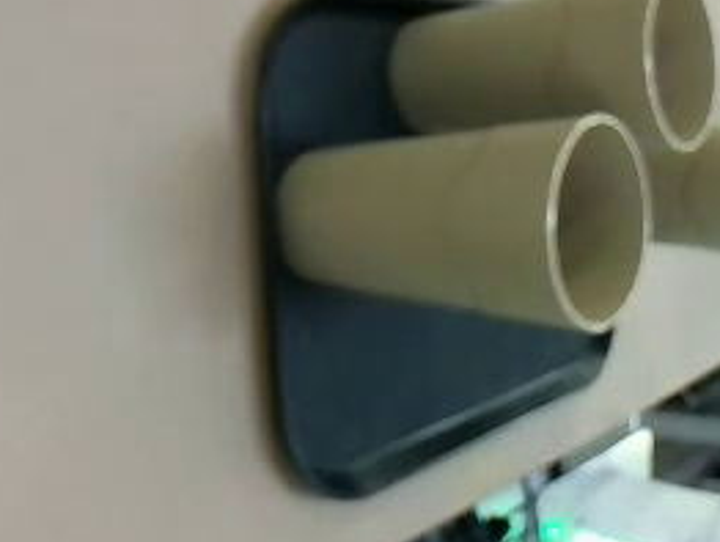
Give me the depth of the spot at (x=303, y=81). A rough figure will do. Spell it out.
forty-eight centimetres

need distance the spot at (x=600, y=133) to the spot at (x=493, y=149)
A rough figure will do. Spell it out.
five centimetres

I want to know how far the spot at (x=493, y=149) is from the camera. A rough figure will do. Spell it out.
thirty-nine centimetres

